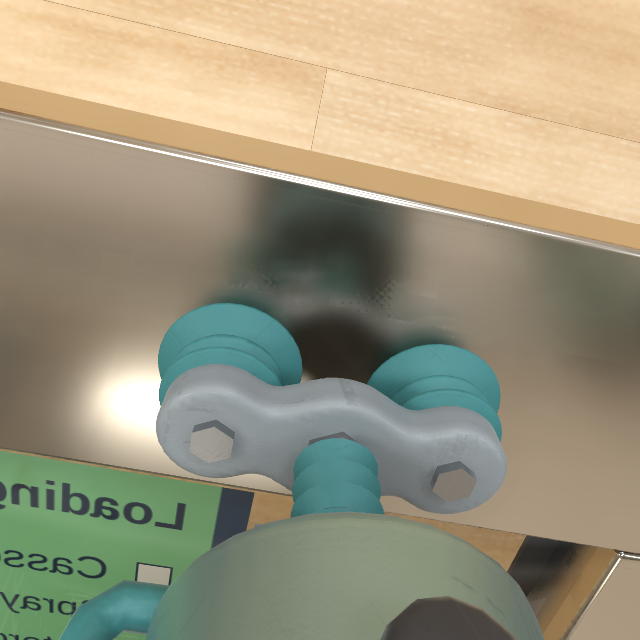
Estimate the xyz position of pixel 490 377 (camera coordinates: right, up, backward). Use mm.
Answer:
(39, -13, -132)

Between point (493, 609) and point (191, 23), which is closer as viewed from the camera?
point (493, 609)

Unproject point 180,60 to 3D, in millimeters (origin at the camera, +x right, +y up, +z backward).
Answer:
(-132, 246, -542)

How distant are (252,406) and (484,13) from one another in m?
0.58

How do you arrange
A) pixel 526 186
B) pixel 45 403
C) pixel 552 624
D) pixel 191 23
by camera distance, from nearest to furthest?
pixel 45 403 → pixel 552 624 → pixel 191 23 → pixel 526 186

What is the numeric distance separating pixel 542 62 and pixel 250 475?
0.57 metres

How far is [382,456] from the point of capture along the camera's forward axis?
0.11 meters

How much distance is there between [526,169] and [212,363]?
1.783 feet

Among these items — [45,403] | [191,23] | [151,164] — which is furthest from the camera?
[191,23]

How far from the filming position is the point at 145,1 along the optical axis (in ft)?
1.75

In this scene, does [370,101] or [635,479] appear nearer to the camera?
[635,479]

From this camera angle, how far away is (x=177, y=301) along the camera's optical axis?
0.12 meters

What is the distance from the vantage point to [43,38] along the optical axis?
53.1 cm

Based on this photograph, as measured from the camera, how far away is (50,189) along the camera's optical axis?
4.44 inches

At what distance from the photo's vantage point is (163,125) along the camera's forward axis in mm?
124

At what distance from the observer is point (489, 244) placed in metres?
0.12

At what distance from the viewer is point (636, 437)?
14.1 cm

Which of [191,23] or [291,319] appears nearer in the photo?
[291,319]

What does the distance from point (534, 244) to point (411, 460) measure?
51 millimetres

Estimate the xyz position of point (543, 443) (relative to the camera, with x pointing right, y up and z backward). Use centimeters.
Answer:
(5.5, -3.1, -14.2)

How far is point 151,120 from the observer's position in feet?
0.41

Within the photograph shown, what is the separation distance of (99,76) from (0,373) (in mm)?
491

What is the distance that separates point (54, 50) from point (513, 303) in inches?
21.99
